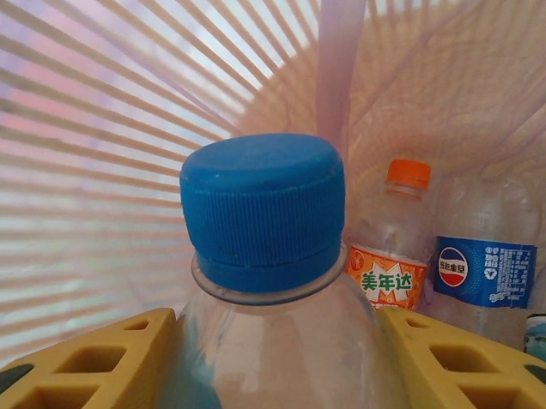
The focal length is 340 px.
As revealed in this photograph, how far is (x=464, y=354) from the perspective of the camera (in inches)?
2.81

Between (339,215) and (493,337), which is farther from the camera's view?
(493,337)

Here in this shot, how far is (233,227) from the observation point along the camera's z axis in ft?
0.218

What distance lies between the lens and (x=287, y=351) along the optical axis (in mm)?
70

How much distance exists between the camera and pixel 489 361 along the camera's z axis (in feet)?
0.221

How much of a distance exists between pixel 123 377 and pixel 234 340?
2.2 centimetres

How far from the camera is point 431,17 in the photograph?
111 millimetres

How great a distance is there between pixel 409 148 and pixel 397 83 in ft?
0.309

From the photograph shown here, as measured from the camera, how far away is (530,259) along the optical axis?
0.721 ft

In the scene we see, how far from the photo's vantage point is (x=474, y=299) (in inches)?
8.49

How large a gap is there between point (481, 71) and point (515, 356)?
0.401 feet

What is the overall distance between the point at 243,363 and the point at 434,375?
0.037 m

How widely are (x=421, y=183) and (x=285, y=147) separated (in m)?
0.204

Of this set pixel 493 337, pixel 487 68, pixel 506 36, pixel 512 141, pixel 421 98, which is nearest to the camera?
pixel 506 36

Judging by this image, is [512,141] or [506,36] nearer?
[506,36]

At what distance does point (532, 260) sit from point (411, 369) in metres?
0.210

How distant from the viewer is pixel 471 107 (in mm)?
173

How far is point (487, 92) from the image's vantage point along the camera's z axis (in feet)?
0.512

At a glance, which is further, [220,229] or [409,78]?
[409,78]

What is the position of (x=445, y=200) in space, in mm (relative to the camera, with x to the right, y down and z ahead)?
(128, -3, 248)

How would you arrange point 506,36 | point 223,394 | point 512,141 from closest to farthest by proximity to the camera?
point 223,394
point 506,36
point 512,141

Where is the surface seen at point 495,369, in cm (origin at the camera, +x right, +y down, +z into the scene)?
(4.3, 3.2, 6.5)

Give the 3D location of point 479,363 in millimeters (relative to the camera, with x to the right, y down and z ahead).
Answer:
(43, 33, 70)
